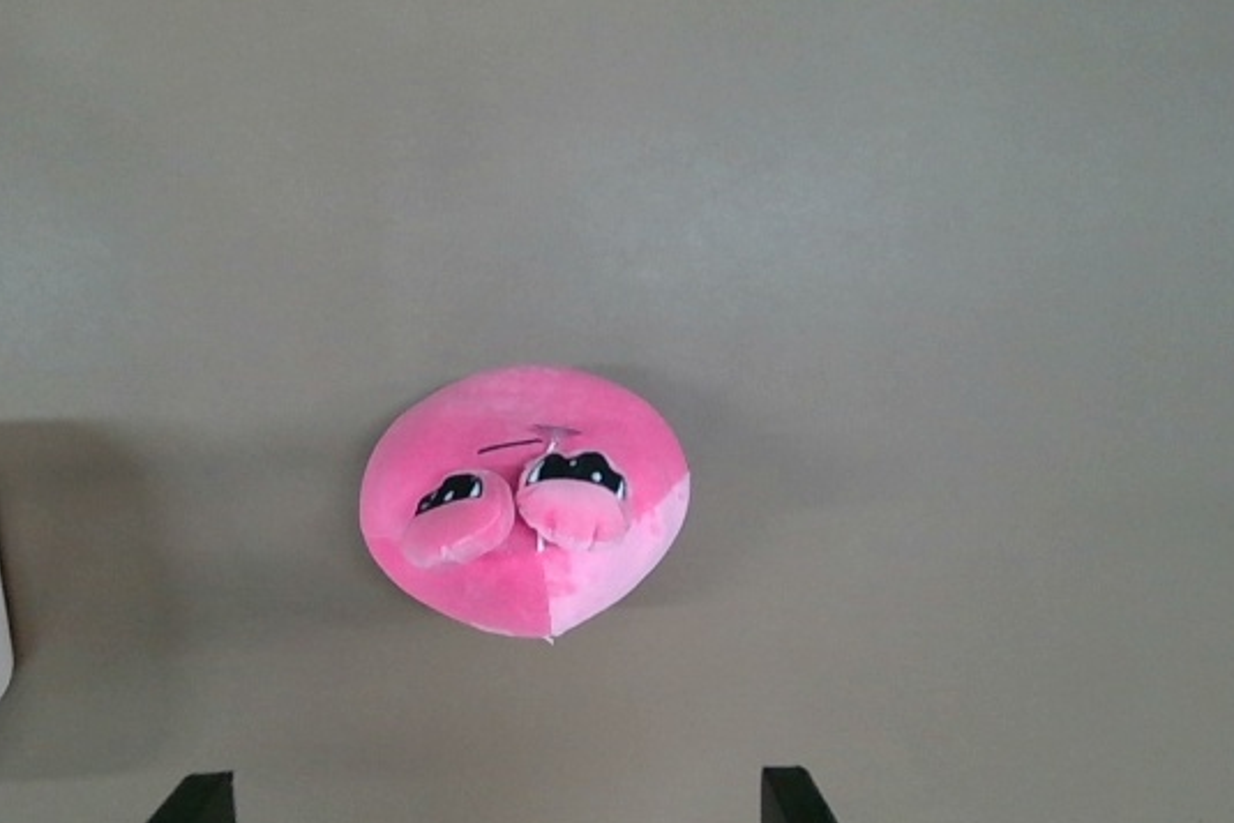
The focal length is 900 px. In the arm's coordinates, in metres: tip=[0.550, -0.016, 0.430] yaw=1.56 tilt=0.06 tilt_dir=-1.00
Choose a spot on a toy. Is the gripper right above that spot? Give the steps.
Toy: at (524, 494)
Going straight down, the gripper lands at: (557, 506)
Gap right in the picture ≈ -0.016 m
Gap up in the picture ≈ 0.004 m
Picture right, in the arm's axes = (cos(yaw), sin(yaw)) = (cos(1.56), sin(1.56)) = (0.011, 1.000)
Picture up, in the arm's axes = (-sin(yaw), cos(yaw)) = (-1.000, 0.011)
Move = gap right × picture right + gap up × picture up = -0.016 × (0.011, 1.000) + 0.004 × (-1.000, 0.011) = (-0.004, -0.016) m
Goal = tip + move = (0.550, -0.016) + (-0.004, -0.016) = (0.546, -0.032) m
Length of the move = √((-0.004)² + (-0.016)²) = 0.016 m
Lined up (within 0.02 m)? 0.016 < 0.02, so yes
